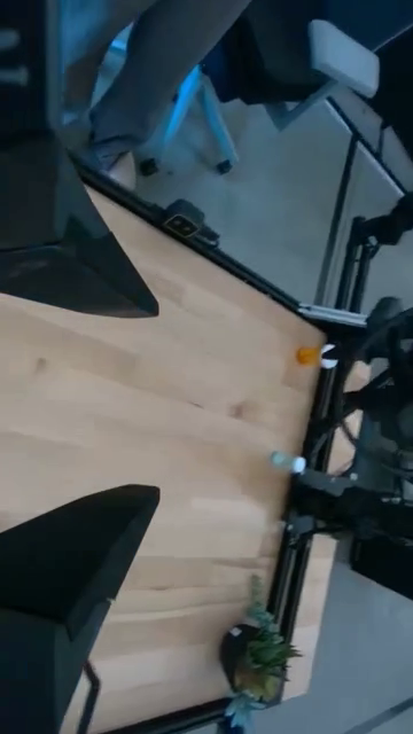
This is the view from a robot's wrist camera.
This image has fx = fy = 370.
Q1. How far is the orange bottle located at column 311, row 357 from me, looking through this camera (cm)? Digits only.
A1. 74.3

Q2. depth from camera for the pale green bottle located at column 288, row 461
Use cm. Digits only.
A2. 69.3

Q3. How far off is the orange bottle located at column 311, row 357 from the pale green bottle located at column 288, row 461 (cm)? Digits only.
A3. 20.9

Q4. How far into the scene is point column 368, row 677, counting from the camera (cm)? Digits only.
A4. 254.1

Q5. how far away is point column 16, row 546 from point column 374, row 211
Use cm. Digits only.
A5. 288.8

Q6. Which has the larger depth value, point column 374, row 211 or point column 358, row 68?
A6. point column 374, row 211

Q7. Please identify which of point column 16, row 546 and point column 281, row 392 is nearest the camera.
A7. point column 16, row 546

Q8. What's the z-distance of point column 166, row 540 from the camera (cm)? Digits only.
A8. 58.2

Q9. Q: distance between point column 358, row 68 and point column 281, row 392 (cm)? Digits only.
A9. 85.3

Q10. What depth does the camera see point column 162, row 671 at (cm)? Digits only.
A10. 58.2

